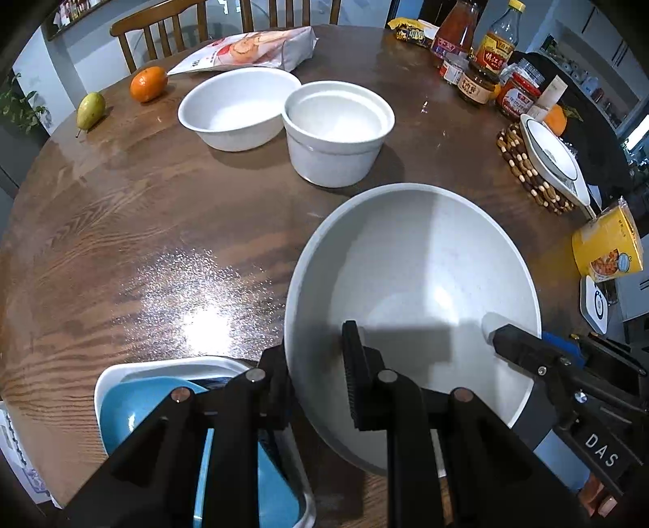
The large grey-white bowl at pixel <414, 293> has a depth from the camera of 15.2 centimetres.
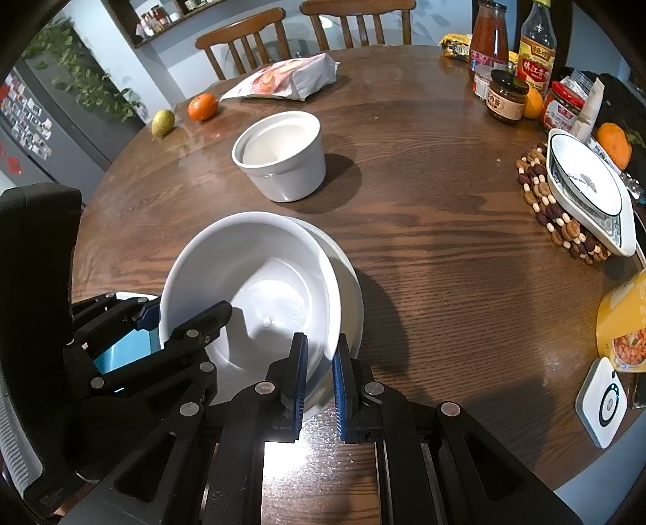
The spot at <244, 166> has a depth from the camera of 19.0 centimetres.
